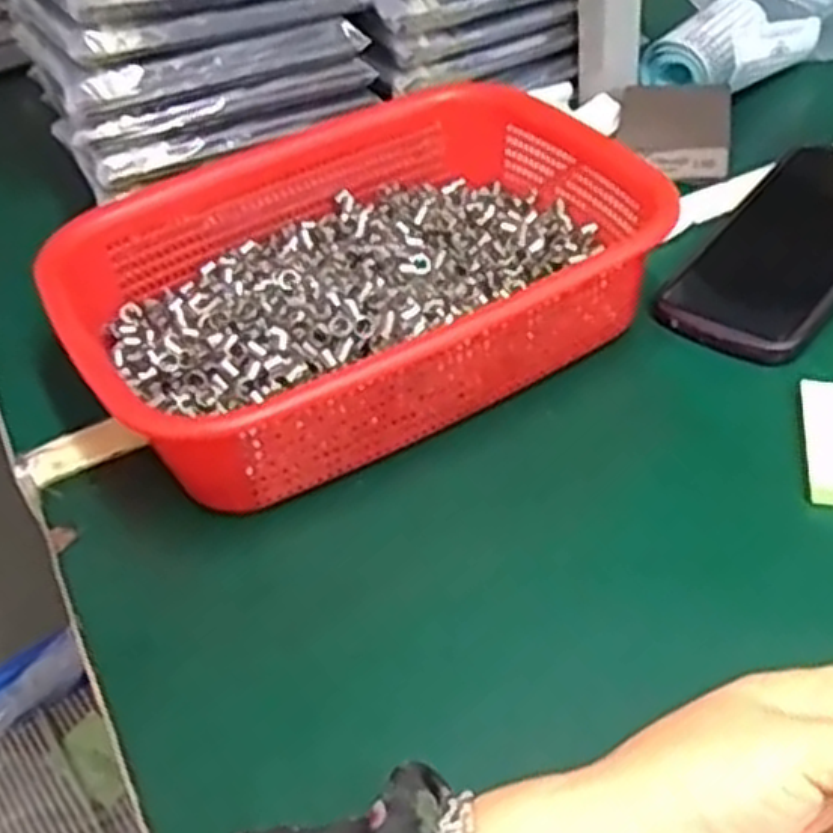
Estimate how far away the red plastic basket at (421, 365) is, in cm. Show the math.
Edges: (92, 394), (657, 170)
True size ≈ 30.4 cm
Size in pixels = √((657 − 92)² + (394 − 170)²) = 608 px
Focal length ≈ 1070 px
Distance = focal length × true size / size in pixels = 1070 × 30.4 / 608 = 53.5 cm
